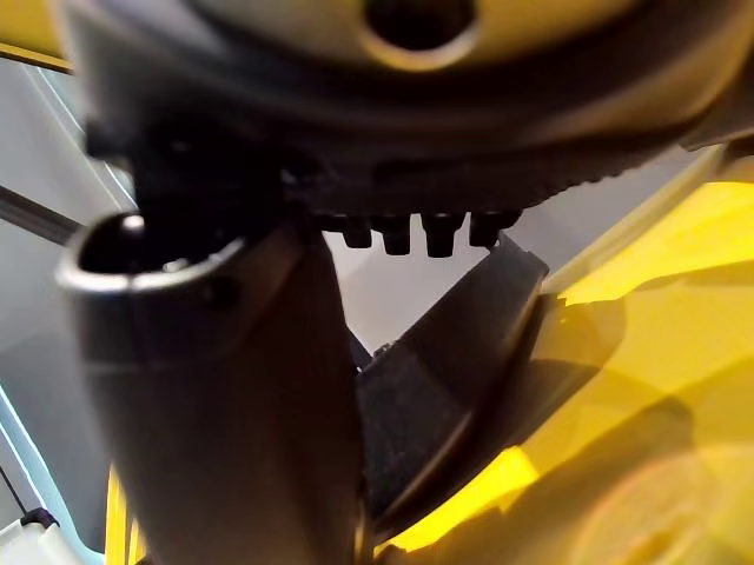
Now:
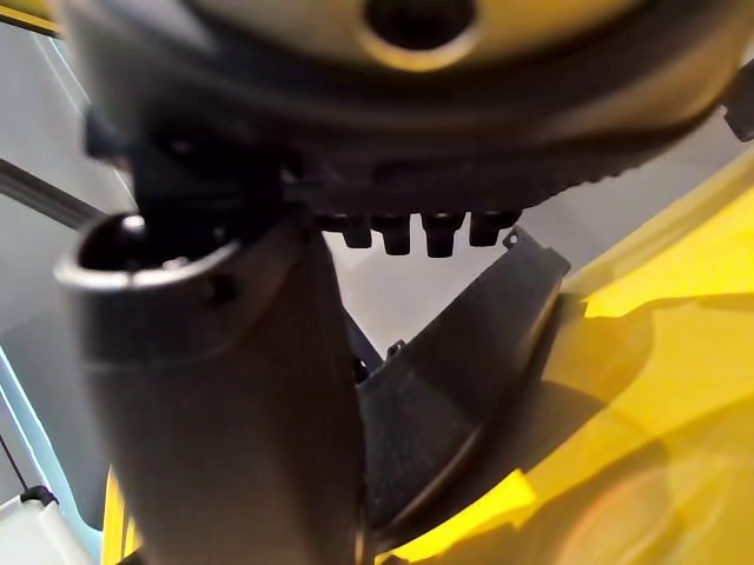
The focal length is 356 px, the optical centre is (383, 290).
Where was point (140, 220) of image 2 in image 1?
on the gripper
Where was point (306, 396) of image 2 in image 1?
on the gripper
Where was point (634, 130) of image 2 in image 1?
on the gripper
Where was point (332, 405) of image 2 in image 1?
on the gripper
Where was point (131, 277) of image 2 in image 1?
on the gripper
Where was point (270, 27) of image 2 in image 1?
on the gripper
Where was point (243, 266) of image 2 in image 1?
on the gripper
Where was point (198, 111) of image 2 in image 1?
on the gripper
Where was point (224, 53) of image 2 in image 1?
on the gripper
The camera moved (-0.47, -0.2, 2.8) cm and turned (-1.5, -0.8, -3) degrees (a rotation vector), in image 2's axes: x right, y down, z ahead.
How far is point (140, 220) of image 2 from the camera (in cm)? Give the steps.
Match in image 1: it moves with the camera, so can't triangulate
Depth ≈ 6.1 cm
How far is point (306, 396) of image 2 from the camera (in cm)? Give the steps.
Match in image 1: it moves with the camera, so can't triangulate
Depth ≈ 6.4 cm
